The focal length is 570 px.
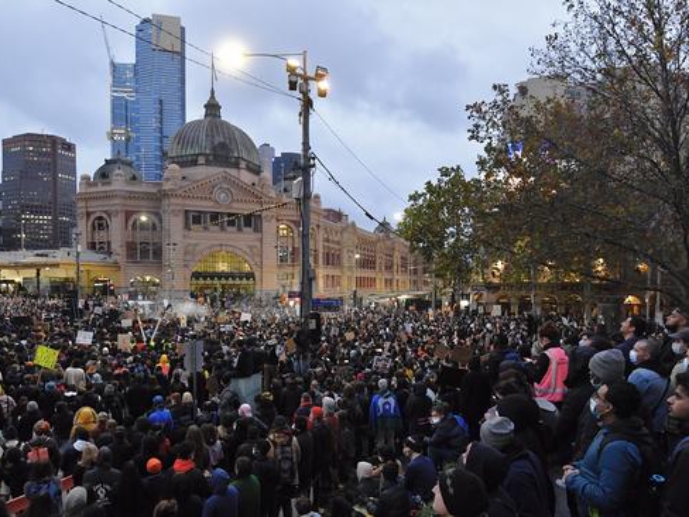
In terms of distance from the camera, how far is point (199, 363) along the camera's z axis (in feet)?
34.2

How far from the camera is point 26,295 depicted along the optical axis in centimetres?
5924

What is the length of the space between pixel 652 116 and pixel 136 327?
23.5 metres

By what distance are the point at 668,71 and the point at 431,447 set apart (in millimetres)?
10834

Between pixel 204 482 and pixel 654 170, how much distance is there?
493 inches

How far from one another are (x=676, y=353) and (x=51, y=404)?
1027 centimetres

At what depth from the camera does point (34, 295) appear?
62190 millimetres

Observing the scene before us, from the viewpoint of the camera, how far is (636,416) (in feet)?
13.9

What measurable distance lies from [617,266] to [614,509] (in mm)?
17898

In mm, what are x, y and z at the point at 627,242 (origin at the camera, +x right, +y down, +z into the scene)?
(7143, -409, 14745)

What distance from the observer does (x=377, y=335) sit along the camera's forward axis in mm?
24036

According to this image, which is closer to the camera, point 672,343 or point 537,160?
point 672,343

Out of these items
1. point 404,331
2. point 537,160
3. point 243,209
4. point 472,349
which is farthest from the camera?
point 243,209

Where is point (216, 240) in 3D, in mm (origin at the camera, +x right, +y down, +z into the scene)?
(-17341, -2382, 77326)

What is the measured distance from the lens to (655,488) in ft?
13.2

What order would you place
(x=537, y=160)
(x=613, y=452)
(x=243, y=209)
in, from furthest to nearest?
(x=243, y=209) > (x=537, y=160) > (x=613, y=452)

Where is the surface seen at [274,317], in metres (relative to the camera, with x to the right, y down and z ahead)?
(-4.58, 3.83, 37.41)

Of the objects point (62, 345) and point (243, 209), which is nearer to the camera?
point (62, 345)

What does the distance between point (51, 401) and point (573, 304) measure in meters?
39.2

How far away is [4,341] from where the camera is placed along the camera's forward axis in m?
19.1

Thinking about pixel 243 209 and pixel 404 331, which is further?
pixel 243 209

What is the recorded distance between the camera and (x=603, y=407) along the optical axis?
170 inches

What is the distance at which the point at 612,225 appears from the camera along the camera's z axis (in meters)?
14.5
